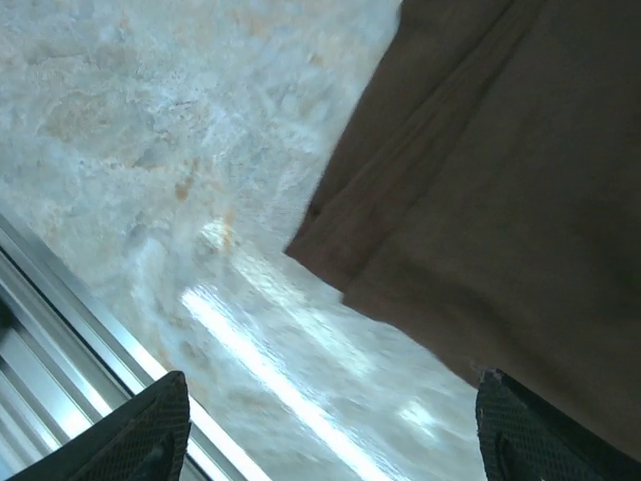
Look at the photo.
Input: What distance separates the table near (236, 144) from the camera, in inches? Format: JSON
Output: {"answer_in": 10.8}
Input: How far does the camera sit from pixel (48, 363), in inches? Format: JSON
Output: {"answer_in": 11.7}
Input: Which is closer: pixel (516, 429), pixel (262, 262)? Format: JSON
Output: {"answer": "pixel (516, 429)"}
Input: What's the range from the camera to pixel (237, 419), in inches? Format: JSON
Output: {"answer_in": 10.2}
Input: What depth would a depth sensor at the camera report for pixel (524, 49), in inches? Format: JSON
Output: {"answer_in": 9.1}
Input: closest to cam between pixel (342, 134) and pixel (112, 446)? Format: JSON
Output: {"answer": "pixel (112, 446)"}
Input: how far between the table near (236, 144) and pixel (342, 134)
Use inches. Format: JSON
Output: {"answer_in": 2.8}
